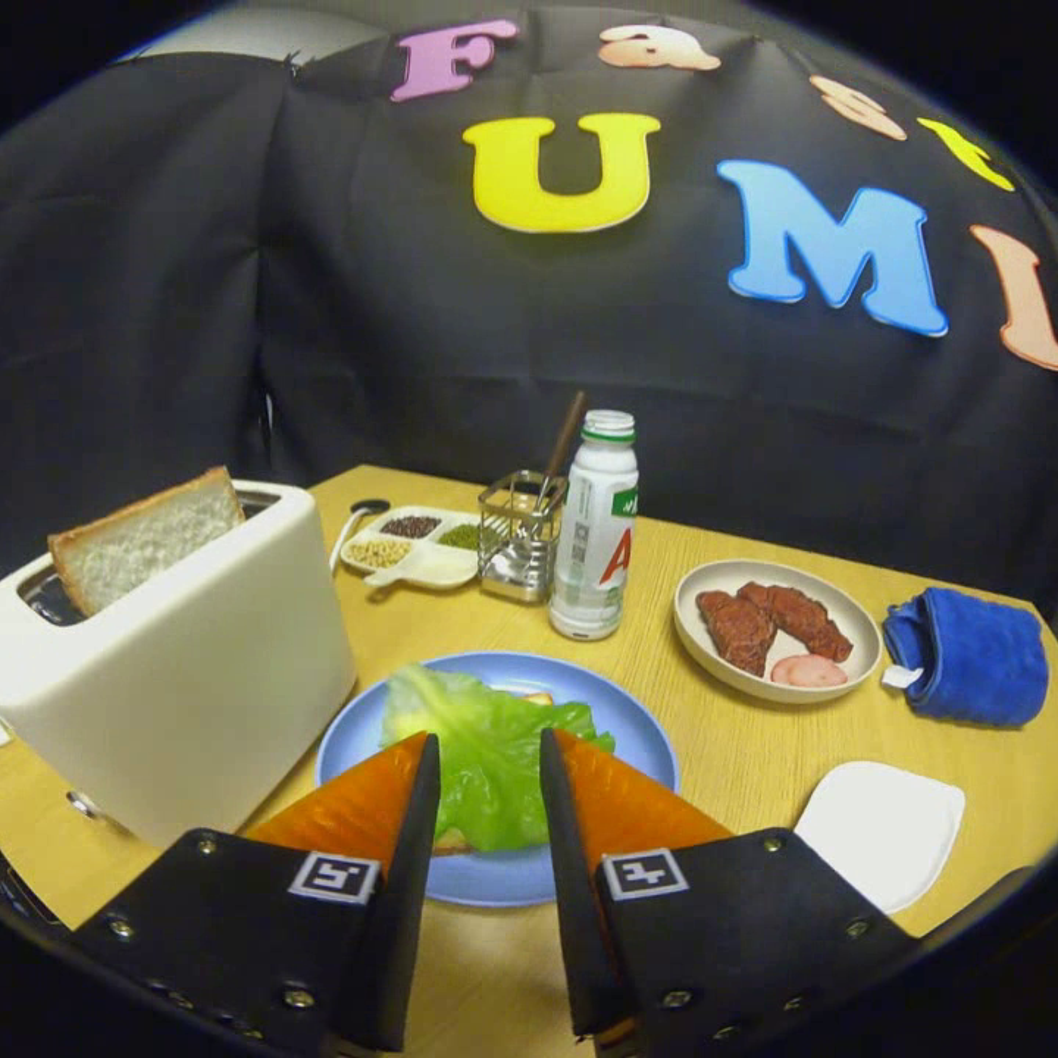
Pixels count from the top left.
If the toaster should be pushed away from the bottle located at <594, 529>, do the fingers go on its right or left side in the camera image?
Right.
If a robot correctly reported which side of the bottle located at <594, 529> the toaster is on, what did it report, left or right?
Left.
